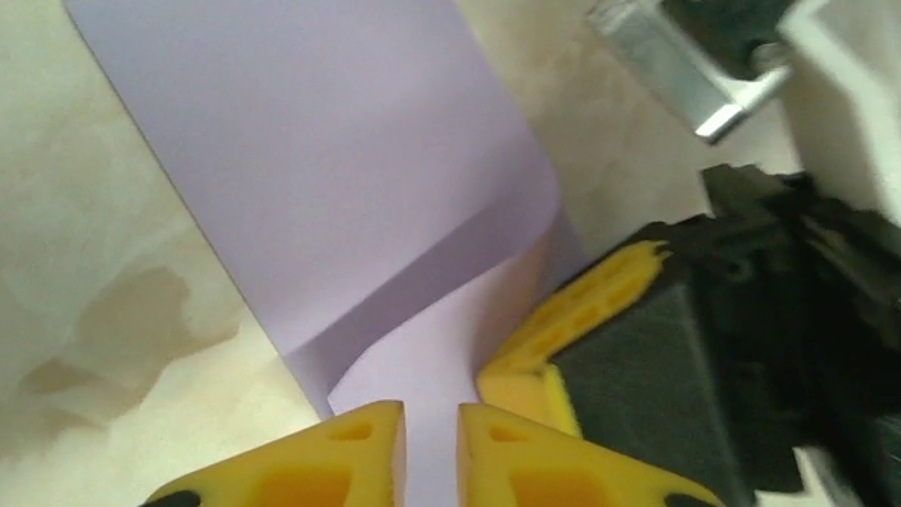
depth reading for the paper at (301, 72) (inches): 6
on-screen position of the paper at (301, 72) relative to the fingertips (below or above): above
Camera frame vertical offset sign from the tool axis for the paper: up
